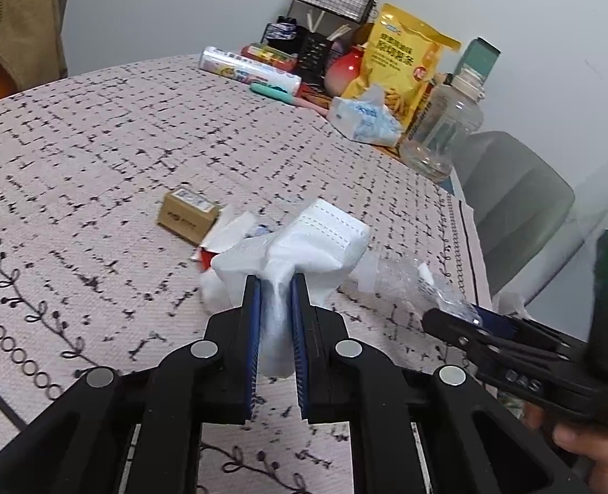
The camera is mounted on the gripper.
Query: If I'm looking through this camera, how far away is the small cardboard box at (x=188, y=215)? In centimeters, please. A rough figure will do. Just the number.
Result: 26
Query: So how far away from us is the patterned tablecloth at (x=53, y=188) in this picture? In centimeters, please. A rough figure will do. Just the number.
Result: 23
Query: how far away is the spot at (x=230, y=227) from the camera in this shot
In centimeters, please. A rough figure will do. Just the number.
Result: 26
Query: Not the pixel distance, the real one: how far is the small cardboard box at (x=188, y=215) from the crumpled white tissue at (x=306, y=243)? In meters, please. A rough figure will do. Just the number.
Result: 0.16
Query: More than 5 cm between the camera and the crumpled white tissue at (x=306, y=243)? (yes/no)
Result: Yes.
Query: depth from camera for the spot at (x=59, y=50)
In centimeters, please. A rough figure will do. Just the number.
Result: 46
